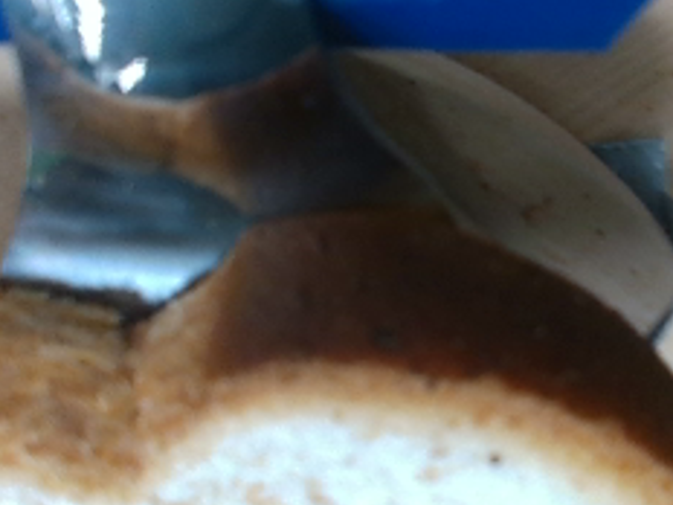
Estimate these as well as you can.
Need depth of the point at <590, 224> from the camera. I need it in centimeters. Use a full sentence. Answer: From the lens, the point at <590, 224> is about 11.7cm away.
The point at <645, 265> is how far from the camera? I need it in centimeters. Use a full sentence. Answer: The camera sees the point at <645, 265> at a depth of 11.8cm.
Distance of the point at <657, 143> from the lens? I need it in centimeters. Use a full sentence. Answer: The distance from the camera to the point at <657, 143> is 12.5cm.
